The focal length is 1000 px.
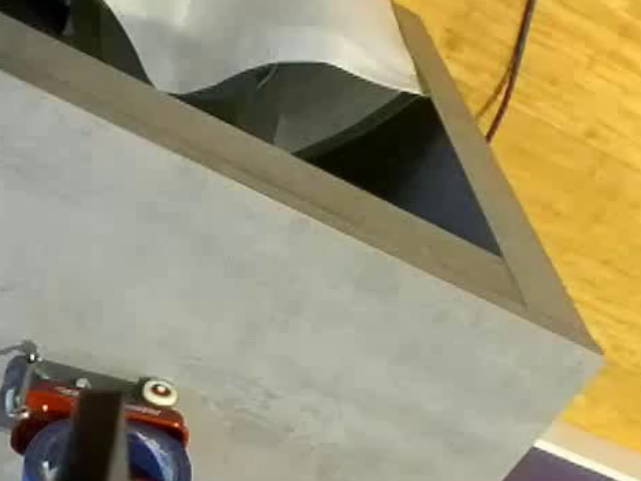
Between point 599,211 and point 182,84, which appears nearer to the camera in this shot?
point 182,84

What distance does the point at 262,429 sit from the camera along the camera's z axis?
644mm

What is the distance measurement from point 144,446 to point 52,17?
2.204 ft

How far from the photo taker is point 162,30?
3.035 ft

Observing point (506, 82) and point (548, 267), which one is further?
point (506, 82)

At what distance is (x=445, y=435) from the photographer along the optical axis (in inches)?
25.78

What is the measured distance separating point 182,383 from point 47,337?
0.089 metres

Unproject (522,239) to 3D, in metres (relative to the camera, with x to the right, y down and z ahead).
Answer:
(0.144, 0.000, 0.749)

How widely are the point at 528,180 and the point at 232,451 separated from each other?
0.906m

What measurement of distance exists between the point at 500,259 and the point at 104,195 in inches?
10.66

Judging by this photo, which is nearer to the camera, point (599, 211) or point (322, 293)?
point (322, 293)

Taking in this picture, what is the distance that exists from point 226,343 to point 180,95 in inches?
14.68

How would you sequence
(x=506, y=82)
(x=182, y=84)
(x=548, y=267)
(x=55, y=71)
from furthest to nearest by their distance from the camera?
(x=506, y=82)
(x=182, y=84)
(x=548, y=267)
(x=55, y=71)

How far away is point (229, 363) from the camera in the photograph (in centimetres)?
61.6

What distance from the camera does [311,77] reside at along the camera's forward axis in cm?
95.6

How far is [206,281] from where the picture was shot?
0.587 m

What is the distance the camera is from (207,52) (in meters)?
0.936

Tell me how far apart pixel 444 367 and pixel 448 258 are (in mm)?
68

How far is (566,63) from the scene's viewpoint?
4.539 ft

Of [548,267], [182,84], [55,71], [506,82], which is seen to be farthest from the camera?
[506,82]

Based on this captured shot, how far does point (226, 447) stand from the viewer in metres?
0.648

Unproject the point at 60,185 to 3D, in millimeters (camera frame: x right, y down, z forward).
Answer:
(-144, -31, 549)

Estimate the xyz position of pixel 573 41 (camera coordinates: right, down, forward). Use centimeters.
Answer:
(32.2, -25.4, 137.0)
